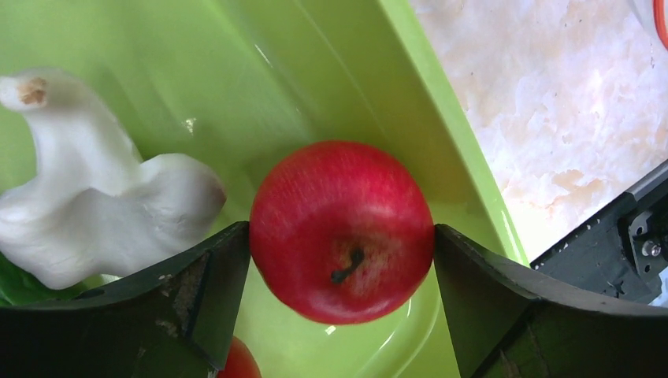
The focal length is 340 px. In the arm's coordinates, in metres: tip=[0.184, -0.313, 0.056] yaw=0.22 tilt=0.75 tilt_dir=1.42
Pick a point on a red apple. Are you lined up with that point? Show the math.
Red apple: pixel (343, 205)
Spot straight below the gripper: (339, 233)
Offset right in the image: about -0.008 m
Offset up in the image: about 0.019 m
Image right, in the arm's axes = (cos(yaw), sin(yaw)) = (cos(0.22), sin(0.22)) = (0.976, 0.218)
Image up, in the arm's axes = (-sin(yaw), cos(yaw)) = (-0.218, 0.976)
Move = offset right * image right + offset up * image up = -0.008 * (0.976, 0.218) + 0.019 * (-0.218, 0.976) = (-0.012, 0.017) m
Goal = tip + move = (0.184, -0.313) + (-0.012, 0.017) = (0.172, -0.296) m
Length of the move = sqrt((-0.012)^2 + 0.017^2) = 0.021 m
Lined up (within 0.02 m)? 0.021 >= 0.02, so no
